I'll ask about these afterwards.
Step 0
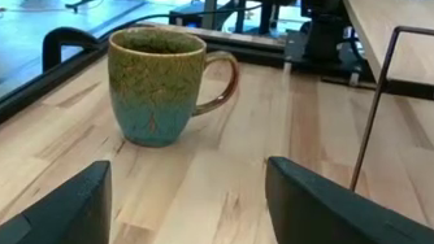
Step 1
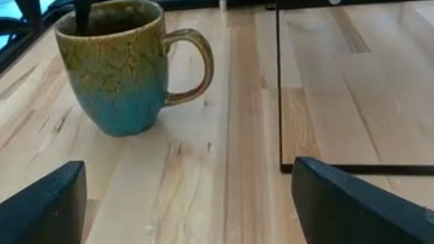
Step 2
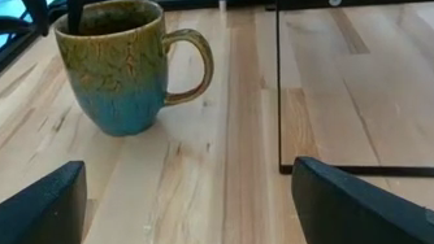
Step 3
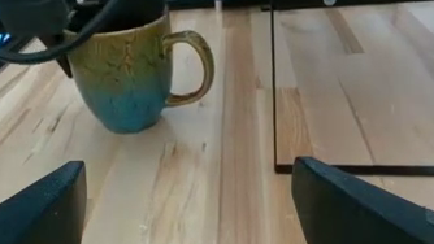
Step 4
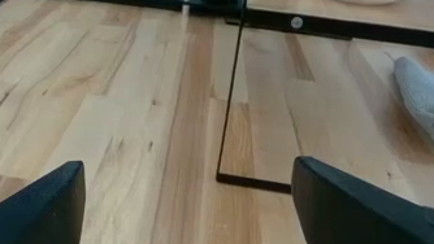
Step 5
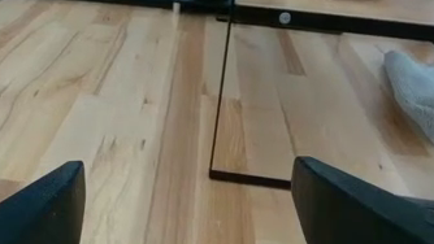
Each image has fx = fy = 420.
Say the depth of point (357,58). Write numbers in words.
Sixty-five centimetres
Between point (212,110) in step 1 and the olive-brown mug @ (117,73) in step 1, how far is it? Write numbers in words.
Thirteen centimetres
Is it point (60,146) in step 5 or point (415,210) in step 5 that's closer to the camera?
Point (415,210) in step 5
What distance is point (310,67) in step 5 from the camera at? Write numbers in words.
Fifty-nine centimetres
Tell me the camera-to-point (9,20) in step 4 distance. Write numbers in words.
Fifty-nine centimetres
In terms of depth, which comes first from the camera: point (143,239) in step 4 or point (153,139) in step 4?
Point (143,239) in step 4
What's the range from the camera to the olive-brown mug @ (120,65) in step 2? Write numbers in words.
Thirty-six centimetres
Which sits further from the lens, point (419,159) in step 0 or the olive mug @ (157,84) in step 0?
Point (419,159) in step 0
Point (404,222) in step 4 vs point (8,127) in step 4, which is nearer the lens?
Point (404,222) in step 4
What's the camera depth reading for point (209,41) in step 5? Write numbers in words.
Sixty-three centimetres
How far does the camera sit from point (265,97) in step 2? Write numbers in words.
Forty-seven centimetres
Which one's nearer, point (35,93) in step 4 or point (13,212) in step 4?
Point (13,212) in step 4
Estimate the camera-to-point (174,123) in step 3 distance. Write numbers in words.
Forty-three centimetres
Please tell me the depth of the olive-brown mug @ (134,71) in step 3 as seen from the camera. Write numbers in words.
Thirty-six centimetres
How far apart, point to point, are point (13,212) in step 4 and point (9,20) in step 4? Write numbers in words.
Sixty-two centimetres
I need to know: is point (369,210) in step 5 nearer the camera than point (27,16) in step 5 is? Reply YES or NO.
YES
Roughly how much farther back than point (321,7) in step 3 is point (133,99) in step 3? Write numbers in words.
Eight centimetres
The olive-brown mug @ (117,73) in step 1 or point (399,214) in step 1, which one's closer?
Point (399,214) in step 1
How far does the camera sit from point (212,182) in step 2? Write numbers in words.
Thirty-six centimetres
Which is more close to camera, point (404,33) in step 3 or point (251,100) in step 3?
Point (251,100) in step 3
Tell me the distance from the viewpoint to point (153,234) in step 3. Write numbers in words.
Thirty-one centimetres
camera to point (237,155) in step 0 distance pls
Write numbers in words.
Forty-eight centimetres
